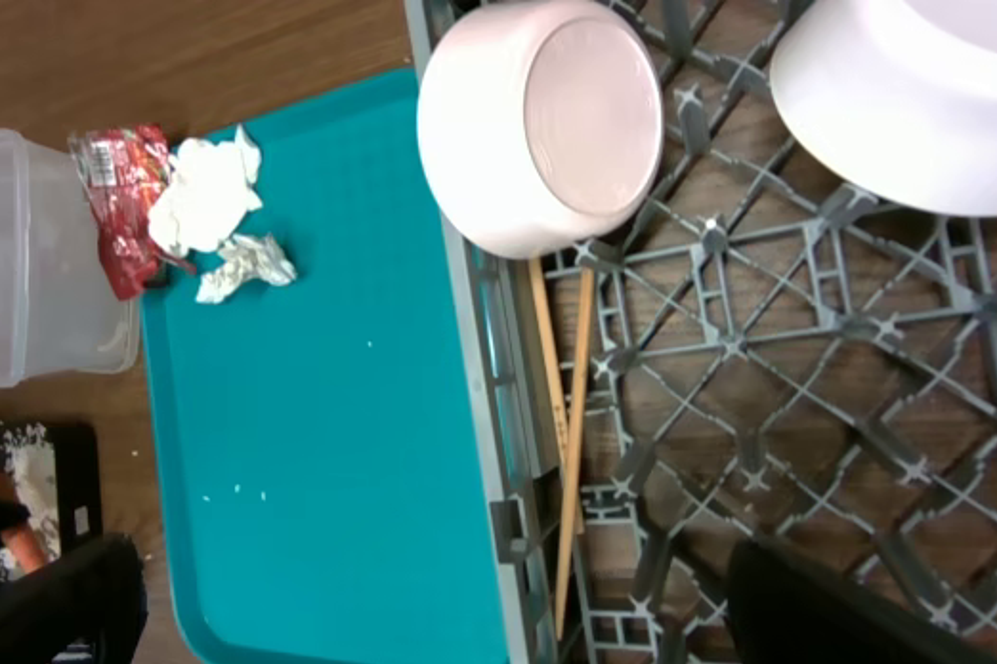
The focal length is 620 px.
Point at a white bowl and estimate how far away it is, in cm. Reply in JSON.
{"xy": [541, 98], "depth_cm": 24.2}
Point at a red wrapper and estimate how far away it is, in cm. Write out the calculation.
Pixel: (121, 155)
Endpoints: (114, 129), (154, 278)
Span in the image = √((154 - 114)² + (278 - 129)²) = 154 px
True span ≈ 11.9 cm
Depth = focal length × true span / span in the image = 620 × 11.9 / 154 = 47.9 cm
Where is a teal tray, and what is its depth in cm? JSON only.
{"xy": [329, 535], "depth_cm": 44.4}
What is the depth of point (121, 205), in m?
0.474
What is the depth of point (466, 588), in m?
0.397
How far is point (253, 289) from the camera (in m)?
0.469
